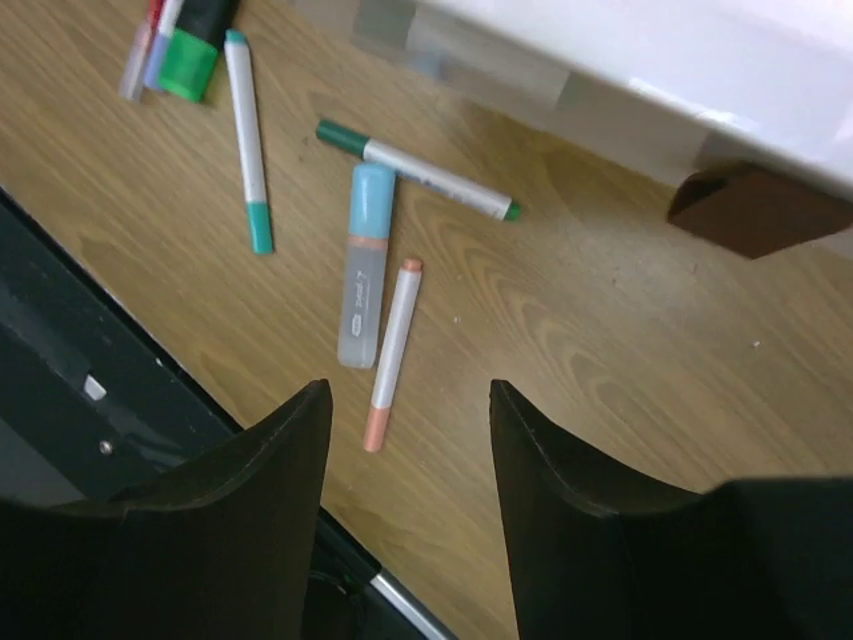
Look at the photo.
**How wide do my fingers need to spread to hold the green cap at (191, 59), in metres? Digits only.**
0.025

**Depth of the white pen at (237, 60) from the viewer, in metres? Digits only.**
0.290

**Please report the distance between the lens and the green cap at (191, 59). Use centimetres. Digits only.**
28.9

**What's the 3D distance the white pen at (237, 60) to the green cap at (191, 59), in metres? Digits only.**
0.026

